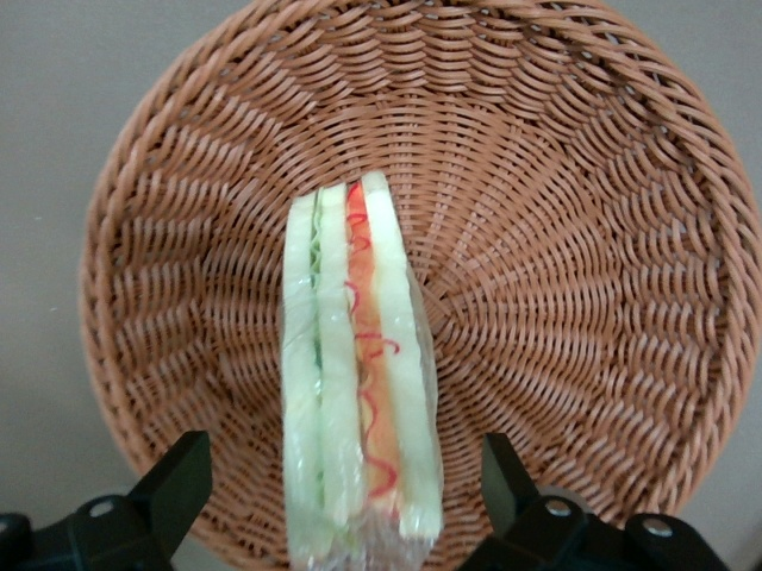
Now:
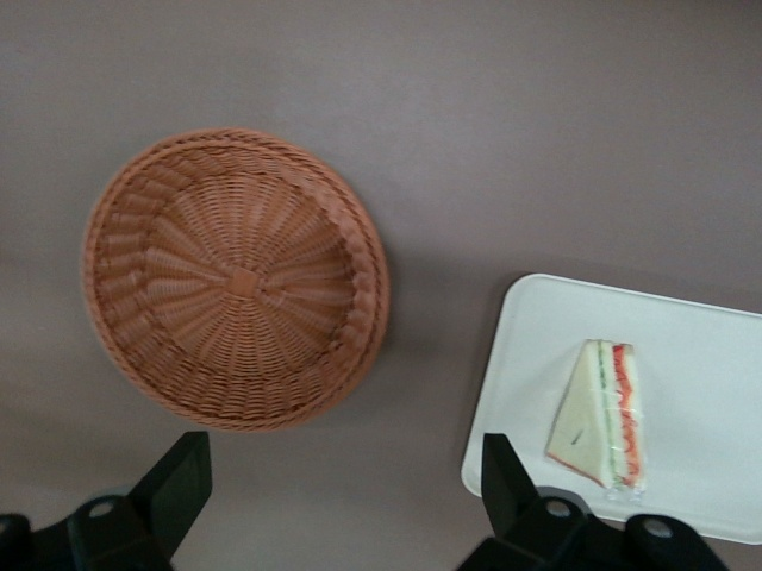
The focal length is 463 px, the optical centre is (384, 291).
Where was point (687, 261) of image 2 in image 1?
out of view
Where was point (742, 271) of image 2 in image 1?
out of view
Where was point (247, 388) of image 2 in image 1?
hidden
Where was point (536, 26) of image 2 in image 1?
out of view
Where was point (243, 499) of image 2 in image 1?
out of view
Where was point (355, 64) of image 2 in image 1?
out of view
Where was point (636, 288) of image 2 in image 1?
out of view
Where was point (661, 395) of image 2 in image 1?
out of view
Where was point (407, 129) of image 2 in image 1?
out of view
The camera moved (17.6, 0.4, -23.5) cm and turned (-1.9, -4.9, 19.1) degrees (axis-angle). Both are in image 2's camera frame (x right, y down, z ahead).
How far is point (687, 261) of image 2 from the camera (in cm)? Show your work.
In image 1: out of view, so can't triangulate
Depth by eye ~ 46.5 cm
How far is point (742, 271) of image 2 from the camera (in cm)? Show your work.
In image 1: out of view, so can't triangulate
Depth by eye ~ 46.6 cm
